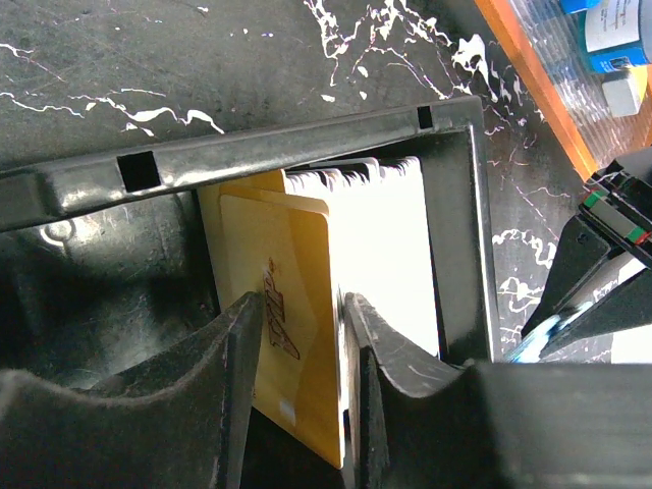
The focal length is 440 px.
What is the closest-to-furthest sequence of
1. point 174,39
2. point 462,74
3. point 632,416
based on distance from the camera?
point 632,416 → point 174,39 → point 462,74

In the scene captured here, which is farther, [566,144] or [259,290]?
[566,144]

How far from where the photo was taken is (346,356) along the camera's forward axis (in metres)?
0.14

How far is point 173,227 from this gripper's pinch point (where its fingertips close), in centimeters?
5.9

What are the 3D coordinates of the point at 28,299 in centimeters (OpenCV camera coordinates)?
(-9.5, 1.7, 13.9)

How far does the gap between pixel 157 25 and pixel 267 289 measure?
0.10 m

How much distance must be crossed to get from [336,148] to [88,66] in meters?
0.09

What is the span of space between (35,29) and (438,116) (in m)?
0.13

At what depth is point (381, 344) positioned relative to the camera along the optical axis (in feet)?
0.31

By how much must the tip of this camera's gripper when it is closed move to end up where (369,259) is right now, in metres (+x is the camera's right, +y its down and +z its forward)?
(0.024, -0.014, 0.006)

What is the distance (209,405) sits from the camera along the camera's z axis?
0.270 feet

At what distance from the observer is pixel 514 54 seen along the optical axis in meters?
0.28

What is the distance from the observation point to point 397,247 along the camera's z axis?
163 mm

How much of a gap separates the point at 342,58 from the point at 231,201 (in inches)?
4.36

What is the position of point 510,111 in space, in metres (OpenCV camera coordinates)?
(0.136, -0.098, 0.326)

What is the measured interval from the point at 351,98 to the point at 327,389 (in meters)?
0.15

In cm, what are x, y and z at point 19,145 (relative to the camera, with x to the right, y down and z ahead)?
(-9.5, -3.1, 13.5)

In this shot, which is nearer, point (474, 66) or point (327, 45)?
point (327, 45)

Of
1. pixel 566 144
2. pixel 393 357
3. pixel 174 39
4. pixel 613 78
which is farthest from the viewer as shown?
pixel 613 78

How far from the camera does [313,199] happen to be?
0.411 feet

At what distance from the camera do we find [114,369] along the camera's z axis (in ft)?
0.52

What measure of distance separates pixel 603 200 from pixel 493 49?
15.6cm

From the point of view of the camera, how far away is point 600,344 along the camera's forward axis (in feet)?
1.63

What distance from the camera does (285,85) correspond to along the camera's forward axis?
19.6cm

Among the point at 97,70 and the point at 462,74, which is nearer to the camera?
the point at 97,70

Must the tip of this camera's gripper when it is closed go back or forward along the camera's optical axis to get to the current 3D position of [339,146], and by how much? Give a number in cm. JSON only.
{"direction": "back", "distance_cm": 2.9}

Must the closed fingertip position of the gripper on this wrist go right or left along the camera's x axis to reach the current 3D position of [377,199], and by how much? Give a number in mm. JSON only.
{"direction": "right", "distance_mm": 27}
